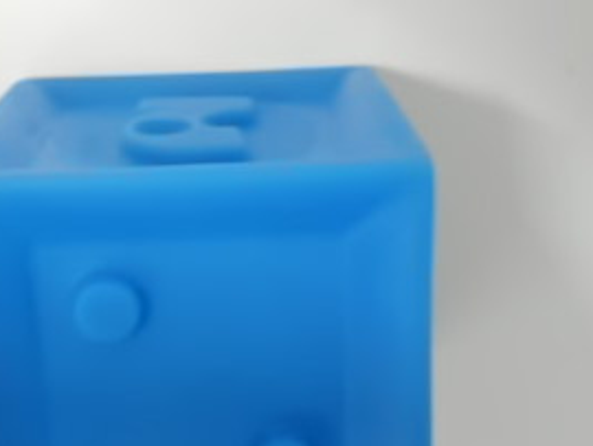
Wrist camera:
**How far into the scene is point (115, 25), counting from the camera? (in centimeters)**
About 16.2 cm.

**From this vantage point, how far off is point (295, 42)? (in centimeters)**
About 16.4 cm.

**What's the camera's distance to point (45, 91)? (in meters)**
About 0.159 m.

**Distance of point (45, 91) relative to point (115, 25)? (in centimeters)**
About 1.4 cm.

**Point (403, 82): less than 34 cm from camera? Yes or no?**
Yes.

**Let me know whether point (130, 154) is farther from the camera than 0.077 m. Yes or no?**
Yes.

